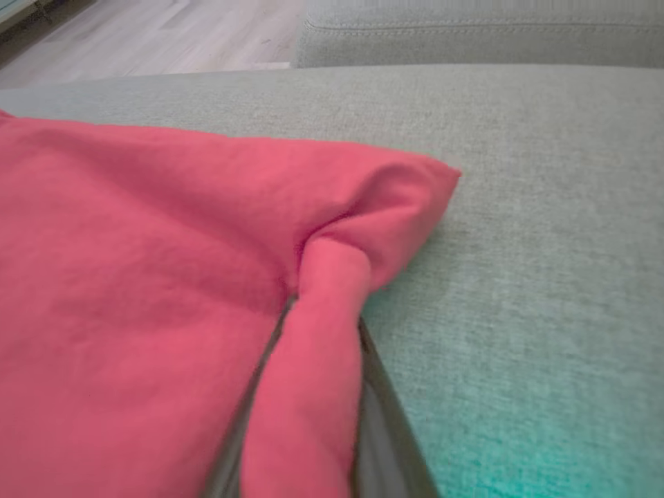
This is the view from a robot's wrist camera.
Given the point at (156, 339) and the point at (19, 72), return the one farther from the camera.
the point at (19, 72)

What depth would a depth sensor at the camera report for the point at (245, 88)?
It's roughly 22.6 cm from the lens.

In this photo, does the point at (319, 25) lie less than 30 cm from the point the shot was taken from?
no

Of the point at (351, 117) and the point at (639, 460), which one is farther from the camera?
The farther one is the point at (351, 117).

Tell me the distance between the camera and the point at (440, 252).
I'd say 11.5 cm.

